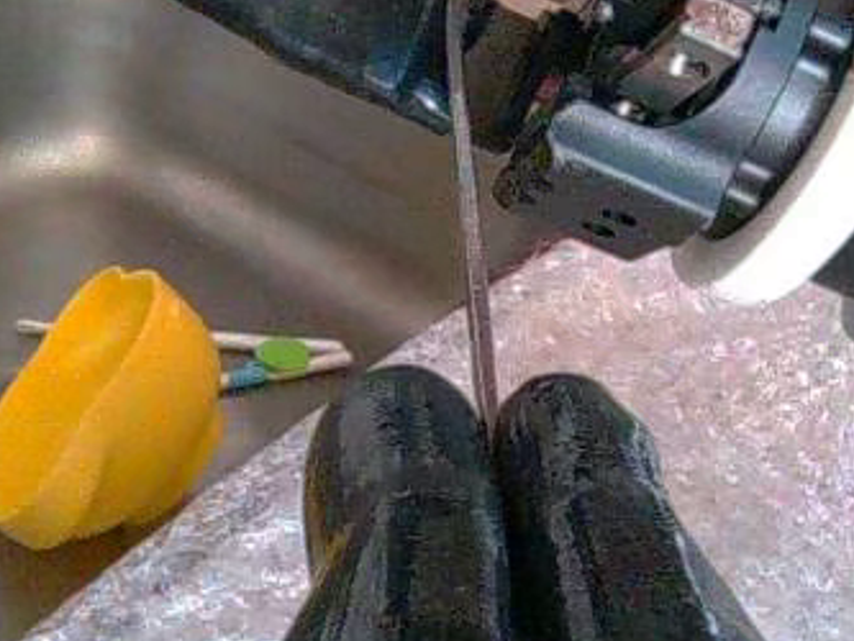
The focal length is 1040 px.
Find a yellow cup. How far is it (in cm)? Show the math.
Location: (96, 439)
Edge pixels: (23, 544), (191, 307)
Apparent size = sqrt((191 - 23)^2 + (544 - 307)^2) = 291 px
Physical size: about 10.6 cm
Depth = focal length * physical size / apparent size = 1040 * 10.6 / 291 = 37.9 cm
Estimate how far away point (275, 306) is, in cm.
52.4
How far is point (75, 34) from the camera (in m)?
0.517
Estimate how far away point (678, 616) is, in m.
0.064
